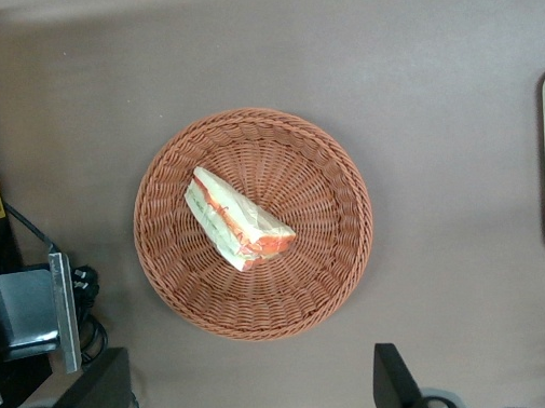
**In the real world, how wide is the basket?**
29.1 cm

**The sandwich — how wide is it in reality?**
6.6 cm

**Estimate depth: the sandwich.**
45.5 cm

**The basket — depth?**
52.4 cm

